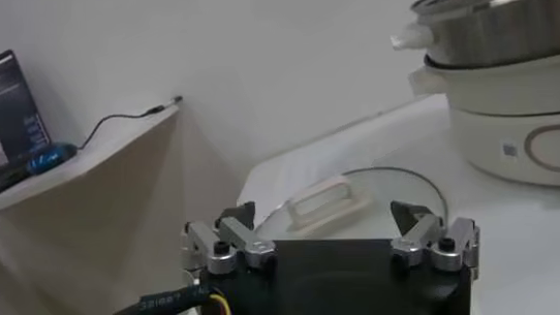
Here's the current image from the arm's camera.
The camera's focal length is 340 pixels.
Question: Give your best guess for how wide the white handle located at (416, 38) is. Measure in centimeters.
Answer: 5.0 cm.

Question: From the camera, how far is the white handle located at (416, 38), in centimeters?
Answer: 39.3 cm.

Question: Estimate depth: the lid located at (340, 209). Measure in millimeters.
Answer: 437 mm.

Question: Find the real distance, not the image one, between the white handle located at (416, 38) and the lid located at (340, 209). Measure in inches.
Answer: 9.0 in.

